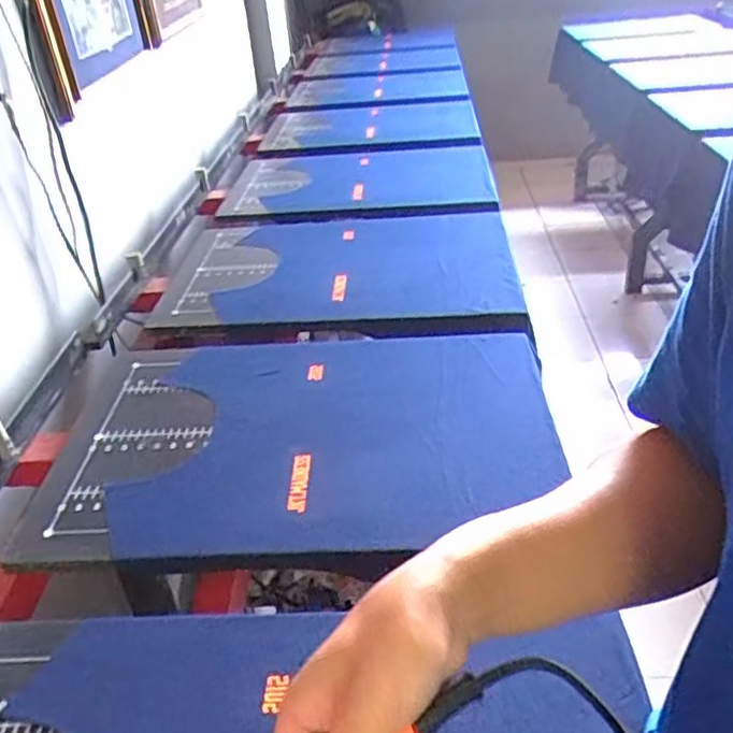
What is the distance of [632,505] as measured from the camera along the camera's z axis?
0.406m

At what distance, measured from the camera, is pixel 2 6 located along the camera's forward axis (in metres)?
1.020

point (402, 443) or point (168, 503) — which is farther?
point (402, 443)

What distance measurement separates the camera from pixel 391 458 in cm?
83.1

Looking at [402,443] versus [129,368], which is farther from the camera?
[129,368]

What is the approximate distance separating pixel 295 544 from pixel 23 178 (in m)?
0.841

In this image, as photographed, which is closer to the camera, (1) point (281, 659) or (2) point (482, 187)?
(1) point (281, 659)

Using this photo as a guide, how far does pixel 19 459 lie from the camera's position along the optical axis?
2.871ft

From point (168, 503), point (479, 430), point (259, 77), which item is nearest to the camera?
point (168, 503)

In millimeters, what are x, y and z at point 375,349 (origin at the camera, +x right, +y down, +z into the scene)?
(13, -24, 1029)

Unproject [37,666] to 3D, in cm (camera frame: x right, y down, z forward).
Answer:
(-28.9, 26.3, 62.0)

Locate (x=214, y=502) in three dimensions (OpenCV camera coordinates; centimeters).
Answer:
(-16.5, 14.8, 76.9)

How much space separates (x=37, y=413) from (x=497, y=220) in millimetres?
890

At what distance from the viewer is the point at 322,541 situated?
72.3 cm

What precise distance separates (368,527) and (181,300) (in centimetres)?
64.5

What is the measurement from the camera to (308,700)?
12.82 inches

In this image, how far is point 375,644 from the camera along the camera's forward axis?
0.320 meters

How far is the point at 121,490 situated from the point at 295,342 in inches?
14.51

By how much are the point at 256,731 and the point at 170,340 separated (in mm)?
690

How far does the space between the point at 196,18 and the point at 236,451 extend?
4.796ft

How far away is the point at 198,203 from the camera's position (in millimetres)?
1561

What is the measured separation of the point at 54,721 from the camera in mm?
576

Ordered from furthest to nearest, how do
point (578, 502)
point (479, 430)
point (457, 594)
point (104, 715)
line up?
point (479, 430) → point (104, 715) → point (578, 502) → point (457, 594)
